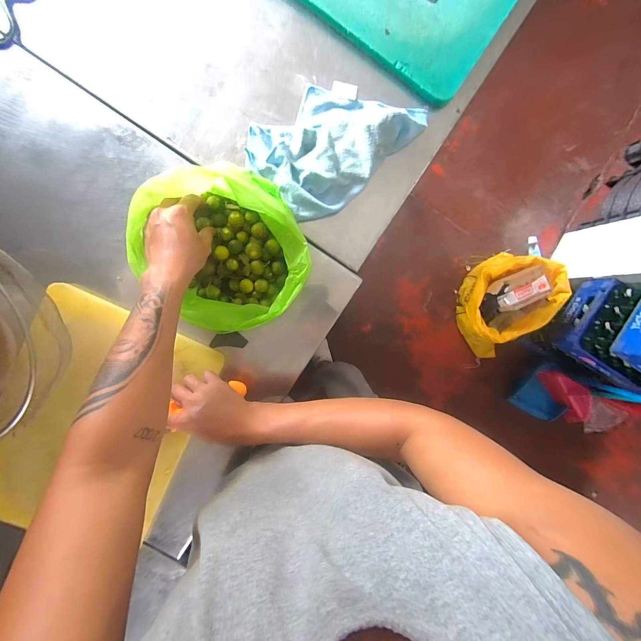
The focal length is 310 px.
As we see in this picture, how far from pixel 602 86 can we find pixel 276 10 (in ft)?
5.238

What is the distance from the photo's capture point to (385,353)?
1.349 meters

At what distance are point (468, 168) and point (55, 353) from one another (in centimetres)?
151.6

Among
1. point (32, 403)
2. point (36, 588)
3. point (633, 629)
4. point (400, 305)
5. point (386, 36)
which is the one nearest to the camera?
point (633, 629)

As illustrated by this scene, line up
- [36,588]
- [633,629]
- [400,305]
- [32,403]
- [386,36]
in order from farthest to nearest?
[400,305] > [386,36] > [32,403] > [36,588] > [633,629]

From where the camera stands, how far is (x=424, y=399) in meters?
1.346

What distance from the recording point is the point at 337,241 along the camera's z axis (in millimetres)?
549

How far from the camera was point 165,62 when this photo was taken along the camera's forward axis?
515mm

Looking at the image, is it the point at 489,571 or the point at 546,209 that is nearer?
the point at 489,571

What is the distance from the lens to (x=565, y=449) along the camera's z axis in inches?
57.55

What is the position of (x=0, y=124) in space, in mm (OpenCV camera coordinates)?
(-497, -305, 489)

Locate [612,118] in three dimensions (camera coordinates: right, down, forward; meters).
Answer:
(1.219, -0.844, 1.312)

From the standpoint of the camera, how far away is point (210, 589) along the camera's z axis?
0.671 ft

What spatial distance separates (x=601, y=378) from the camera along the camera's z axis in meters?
1.216

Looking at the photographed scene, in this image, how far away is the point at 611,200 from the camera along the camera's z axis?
1.273 meters

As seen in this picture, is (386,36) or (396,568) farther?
(386,36)

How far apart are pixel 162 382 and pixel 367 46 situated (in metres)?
0.594

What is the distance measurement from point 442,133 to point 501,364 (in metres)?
1.153

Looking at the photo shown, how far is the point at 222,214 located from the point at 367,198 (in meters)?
0.244

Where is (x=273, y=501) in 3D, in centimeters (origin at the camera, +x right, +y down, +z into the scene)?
(-4.7, 18.0, 31.3)

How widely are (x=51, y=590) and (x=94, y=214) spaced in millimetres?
514

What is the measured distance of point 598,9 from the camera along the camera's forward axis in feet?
4.441

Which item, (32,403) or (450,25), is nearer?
(32,403)
